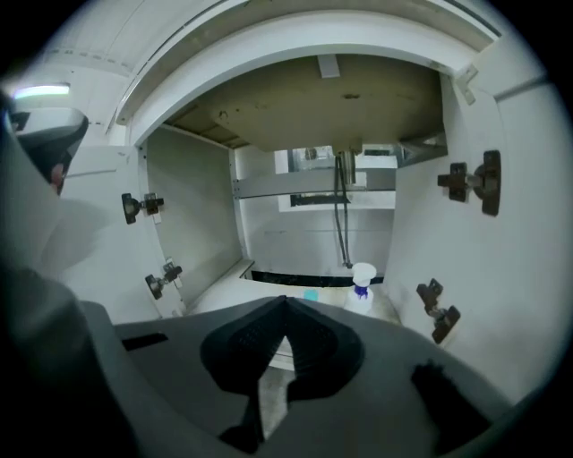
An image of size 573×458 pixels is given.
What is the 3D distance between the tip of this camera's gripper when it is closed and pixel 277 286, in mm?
344

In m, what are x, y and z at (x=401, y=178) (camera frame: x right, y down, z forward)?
(0.267, -0.122, 0.255)

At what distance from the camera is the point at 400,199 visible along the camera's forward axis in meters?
0.27

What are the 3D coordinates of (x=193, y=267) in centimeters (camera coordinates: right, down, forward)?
(-30.2, 12.2, 36.5)

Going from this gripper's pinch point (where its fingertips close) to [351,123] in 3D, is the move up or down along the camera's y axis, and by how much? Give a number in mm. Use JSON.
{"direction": "up", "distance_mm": 265}

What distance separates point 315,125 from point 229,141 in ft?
1.34

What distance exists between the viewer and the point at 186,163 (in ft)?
1.08

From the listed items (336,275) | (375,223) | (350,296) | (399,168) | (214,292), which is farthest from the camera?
(336,275)

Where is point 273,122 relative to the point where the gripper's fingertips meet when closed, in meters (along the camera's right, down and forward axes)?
(-0.024, -0.259, 0.111)

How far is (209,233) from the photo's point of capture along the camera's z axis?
444 mm

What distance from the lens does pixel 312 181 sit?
19.65 inches

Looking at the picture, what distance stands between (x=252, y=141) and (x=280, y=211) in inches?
13.40

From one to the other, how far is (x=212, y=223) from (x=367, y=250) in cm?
65.9

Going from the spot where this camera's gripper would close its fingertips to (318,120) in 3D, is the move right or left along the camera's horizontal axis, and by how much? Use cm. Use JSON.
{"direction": "right", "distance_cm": 6.2}

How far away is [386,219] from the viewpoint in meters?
0.50

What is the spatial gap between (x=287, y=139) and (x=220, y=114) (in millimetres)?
175

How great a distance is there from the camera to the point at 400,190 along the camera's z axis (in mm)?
266

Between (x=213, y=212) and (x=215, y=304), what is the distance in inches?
12.52

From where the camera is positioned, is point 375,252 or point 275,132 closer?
point 275,132

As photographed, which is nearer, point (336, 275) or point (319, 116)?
point (319, 116)

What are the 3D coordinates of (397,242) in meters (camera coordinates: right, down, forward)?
(0.276, 0.035, 0.292)

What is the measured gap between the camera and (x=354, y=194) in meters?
0.52

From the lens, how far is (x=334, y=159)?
48.9 cm

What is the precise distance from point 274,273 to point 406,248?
0.62 meters

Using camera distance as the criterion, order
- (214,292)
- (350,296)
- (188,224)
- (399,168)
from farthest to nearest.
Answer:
1. (214,292)
2. (188,224)
3. (399,168)
4. (350,296)

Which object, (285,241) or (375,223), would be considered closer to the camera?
(375,223)

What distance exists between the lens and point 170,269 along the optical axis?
0.919 feet
